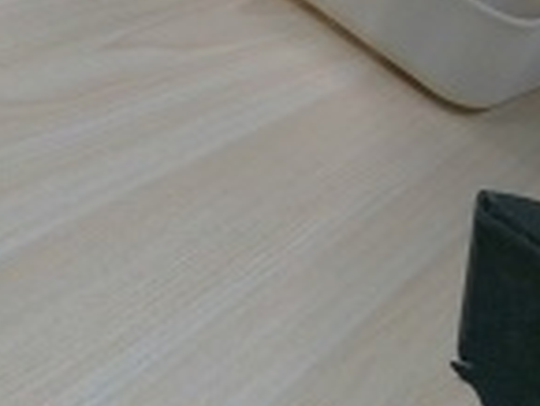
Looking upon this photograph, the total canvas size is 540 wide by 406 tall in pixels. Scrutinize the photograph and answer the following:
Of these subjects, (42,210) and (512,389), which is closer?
(512,389)

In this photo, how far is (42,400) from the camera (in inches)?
7.73

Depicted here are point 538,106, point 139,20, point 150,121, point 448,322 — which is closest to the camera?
point 448,322

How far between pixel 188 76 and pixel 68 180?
0.09 metres

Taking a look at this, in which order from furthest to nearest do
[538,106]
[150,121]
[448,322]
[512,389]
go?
1. [538,106]
2. [150,121]
3. [448,322]
4. [512,389]

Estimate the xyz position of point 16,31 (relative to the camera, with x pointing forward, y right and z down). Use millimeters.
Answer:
(315, -102, -69)

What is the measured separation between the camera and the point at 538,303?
3.55 inches

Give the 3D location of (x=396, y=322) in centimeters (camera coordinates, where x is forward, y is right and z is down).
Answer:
(26.1, 3.8, 3.7)

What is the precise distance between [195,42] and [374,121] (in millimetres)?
84

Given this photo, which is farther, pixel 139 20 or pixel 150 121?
pixel 139 20

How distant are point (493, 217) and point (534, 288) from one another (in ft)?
0.04

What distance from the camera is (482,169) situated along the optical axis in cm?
34.9

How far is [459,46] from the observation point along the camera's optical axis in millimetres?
354

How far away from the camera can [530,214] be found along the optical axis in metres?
0.10

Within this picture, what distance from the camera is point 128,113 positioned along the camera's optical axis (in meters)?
0.30

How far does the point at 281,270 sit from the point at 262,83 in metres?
0.11

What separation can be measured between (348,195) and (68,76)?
115 millimetres

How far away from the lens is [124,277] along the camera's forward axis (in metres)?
0.24

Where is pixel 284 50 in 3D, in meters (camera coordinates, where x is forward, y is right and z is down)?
(0.372, 0.005, -0.069)

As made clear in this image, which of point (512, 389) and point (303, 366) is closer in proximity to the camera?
point (512, 389)

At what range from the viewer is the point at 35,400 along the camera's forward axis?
0.641ft

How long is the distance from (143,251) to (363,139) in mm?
125

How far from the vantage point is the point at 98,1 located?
0.35 m
